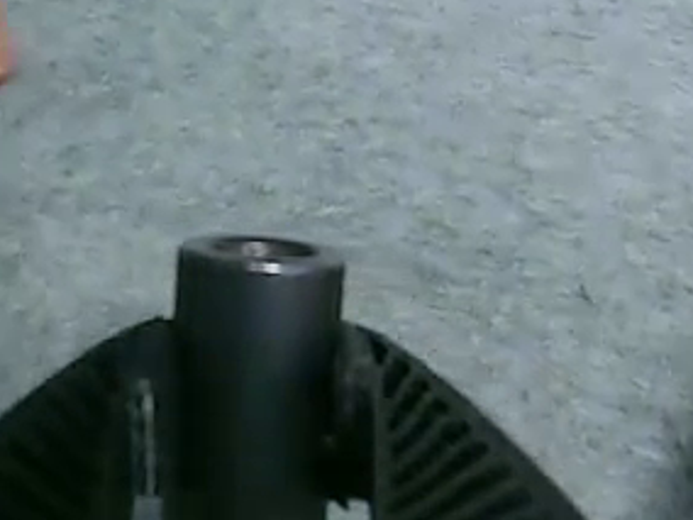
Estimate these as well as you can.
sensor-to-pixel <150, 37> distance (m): 0.40
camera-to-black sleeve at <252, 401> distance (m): 0.12
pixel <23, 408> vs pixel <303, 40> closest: pixel <23, 408>
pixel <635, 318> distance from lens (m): 0.29
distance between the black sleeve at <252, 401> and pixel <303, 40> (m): 0.29
